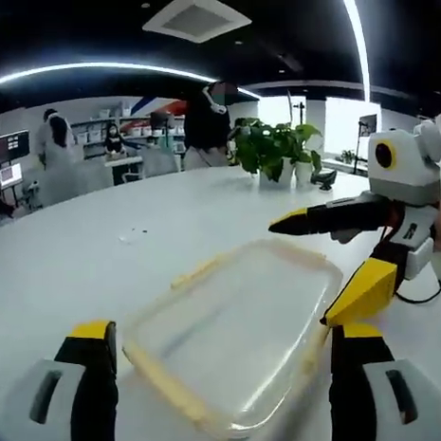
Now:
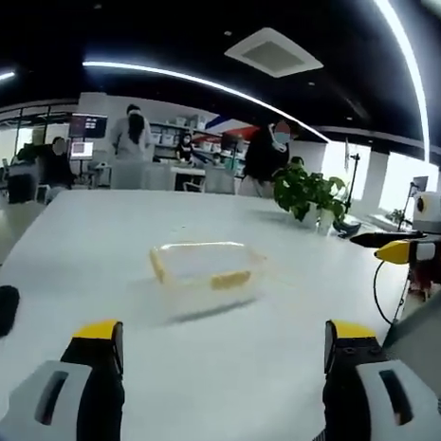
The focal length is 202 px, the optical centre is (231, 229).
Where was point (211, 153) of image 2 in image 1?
[143, 137]
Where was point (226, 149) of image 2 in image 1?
[157, 129]
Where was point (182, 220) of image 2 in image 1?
[137, 221]
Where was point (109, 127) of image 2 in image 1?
[32, 140]
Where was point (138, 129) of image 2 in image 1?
[62, 132]
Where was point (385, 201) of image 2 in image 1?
[330, 145]
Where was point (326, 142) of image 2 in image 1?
[258, 100]
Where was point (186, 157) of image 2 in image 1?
[116, 149]
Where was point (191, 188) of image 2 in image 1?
[130, 178]
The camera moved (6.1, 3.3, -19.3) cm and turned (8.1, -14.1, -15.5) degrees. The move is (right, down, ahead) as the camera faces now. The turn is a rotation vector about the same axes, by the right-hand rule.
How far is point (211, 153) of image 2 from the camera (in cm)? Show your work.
Match in image 1: (143, 137)
Lens distortion: too large to triangulate
Estimated depth ≈ 523.3 cm
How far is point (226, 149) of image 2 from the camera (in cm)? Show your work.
Match in image 1: (157, 129)
Lens distortion: too large to triangulate
Estimated depth ≈ 473.3 cm
